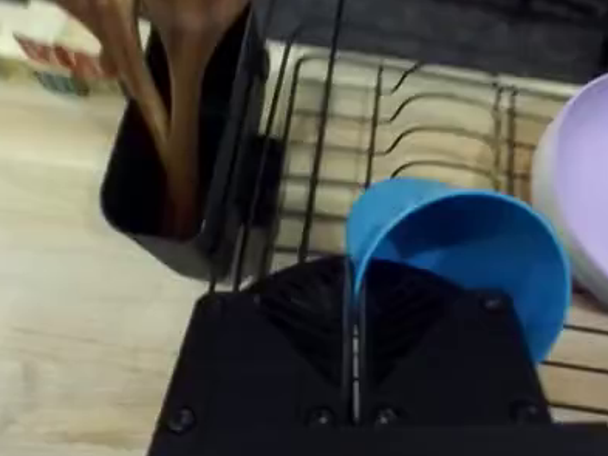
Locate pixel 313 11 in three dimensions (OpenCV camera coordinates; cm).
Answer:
(2.6, -57.7, 149.6)

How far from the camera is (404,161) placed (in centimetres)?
43.4

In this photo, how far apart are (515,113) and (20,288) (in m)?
0.390

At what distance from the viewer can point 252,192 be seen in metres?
0.373

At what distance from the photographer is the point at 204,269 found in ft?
1.086

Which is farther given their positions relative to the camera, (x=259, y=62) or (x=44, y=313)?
(x=44, y=313)

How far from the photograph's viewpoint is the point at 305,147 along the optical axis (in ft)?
1.423

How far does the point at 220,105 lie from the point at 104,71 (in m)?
0.107

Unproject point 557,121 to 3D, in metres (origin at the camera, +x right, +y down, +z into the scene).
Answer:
(0.171, -0.072, 0.369)

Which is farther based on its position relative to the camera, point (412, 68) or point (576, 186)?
point (412, 68)

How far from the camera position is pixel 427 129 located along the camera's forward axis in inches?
17.45

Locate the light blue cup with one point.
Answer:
(466, 263)

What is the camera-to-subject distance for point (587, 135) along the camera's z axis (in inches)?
15.39

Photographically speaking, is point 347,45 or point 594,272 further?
point 347,45

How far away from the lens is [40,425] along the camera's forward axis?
0.363 metres

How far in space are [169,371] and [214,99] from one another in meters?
0.177

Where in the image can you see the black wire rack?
(433, 102)

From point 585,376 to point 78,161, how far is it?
1.290 feet

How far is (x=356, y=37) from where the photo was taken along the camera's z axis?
4.860 feet
